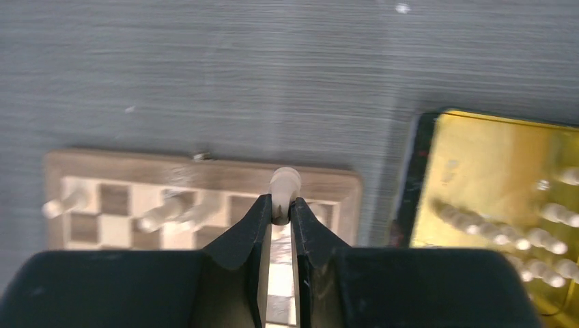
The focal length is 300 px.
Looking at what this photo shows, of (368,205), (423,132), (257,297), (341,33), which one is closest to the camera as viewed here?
(257,297)

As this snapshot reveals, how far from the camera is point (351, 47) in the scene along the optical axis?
256 millimetres

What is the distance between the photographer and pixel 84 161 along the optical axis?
0.266 meters

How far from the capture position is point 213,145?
279mm

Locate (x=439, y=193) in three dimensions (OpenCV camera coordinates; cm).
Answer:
(13.9, 2.3, 26.6)

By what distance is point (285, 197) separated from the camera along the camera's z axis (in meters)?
0.142

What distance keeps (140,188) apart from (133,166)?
21 millimetres

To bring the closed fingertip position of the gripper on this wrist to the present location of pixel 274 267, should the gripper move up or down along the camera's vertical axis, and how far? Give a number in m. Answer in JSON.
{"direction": "down", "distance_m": 0.071}

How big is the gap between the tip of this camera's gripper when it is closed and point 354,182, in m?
0.116

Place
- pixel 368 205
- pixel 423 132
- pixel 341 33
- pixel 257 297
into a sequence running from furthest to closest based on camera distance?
1. pixel 368 205
2. pixel 341 33
3. pixel 423 132
4. pixel 257 297

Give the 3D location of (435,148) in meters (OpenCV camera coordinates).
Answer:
(0.132, -0.017, 0.260)

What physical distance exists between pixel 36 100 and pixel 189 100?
156mm

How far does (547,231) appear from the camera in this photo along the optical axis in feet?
0.852

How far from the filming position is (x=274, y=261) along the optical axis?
26.4 centimetres

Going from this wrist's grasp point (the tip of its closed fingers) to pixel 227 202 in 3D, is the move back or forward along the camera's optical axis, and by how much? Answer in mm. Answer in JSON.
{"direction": "forward", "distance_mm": 111}

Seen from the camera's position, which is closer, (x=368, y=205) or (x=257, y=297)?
(x=257, y=297)

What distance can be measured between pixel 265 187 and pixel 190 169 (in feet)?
0.221

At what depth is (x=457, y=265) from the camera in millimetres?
33

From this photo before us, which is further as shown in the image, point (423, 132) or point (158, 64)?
point (158, 64)

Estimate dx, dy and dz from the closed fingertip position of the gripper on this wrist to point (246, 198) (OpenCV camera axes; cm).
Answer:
(-3.2, 0.9, 10.9)

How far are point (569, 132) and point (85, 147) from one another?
442 mm

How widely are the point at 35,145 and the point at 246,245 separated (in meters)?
0.323

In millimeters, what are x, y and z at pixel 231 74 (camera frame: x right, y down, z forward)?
(-49, -84, 268)

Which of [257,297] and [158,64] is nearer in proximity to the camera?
[257,297]

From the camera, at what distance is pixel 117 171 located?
10.40 inches

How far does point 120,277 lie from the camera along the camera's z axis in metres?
0.032

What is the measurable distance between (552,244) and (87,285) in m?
0.322
